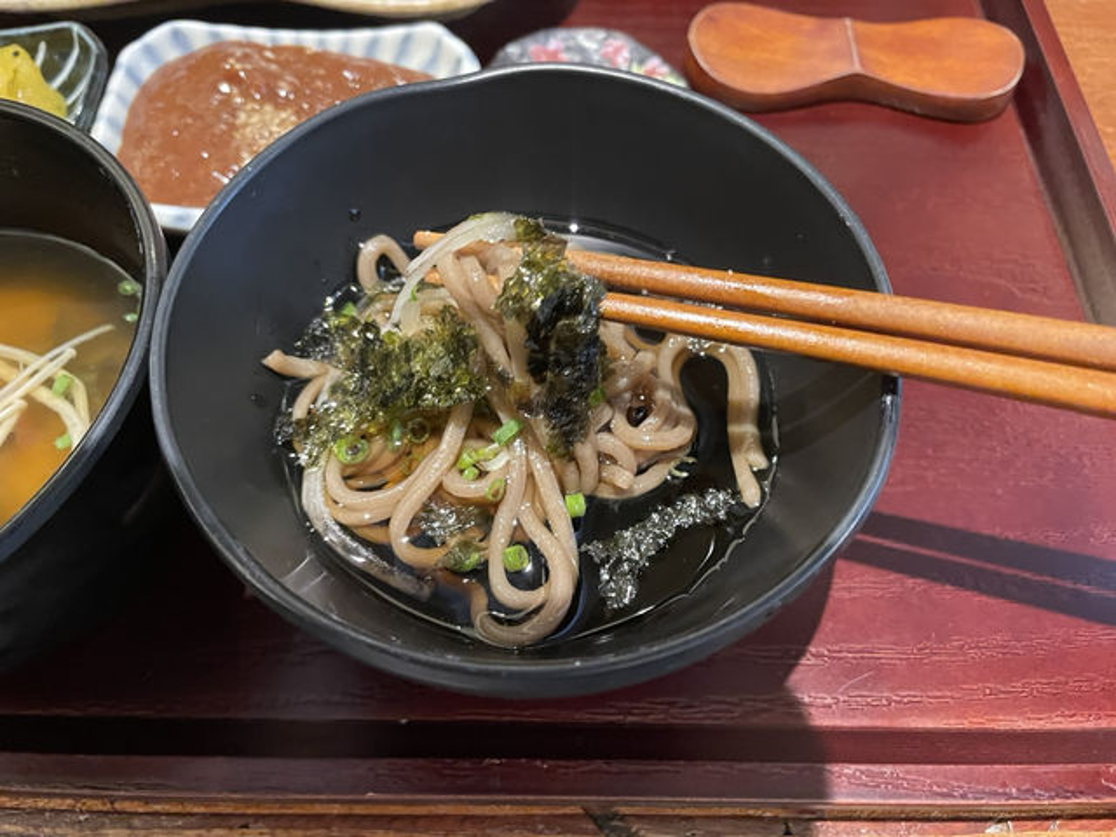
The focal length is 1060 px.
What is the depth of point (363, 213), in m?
0.232
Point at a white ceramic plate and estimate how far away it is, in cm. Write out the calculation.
Location: (199, 35)
Edge pixels: (102, 102), (454, 35)
Apparent size = √((454 − 102)² + (102 − 35)²) = 358 px
True size ≈ 9.7 cm
Depth = focal length × true size ÷ apparent size = 1060 × 9.7 ÷ 358 = 28.7 cm
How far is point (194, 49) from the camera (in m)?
0.289
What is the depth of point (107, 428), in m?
0.175
